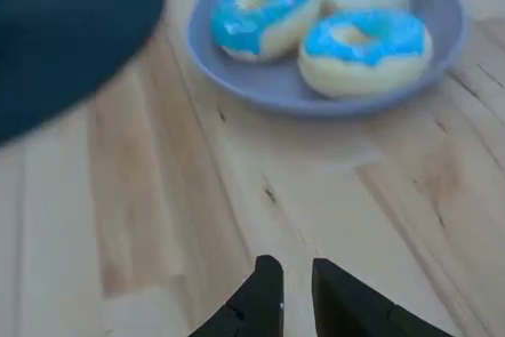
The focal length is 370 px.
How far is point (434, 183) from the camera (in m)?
0.208
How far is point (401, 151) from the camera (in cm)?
22.3
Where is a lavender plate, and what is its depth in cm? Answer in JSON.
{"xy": [266, 83], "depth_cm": 25.9}
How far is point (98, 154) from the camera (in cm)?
24.5
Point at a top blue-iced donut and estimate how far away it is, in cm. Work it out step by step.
Location: (393, 29)
Opposite edges: (305, 38), (425, 38)
Size in the image = 425 - 305 = 120 px
Real size ~ 7.1 cm
Distance from the camera = focal length * real size / size in the image = 370 * 7.1 / 120 = 21.9 cm
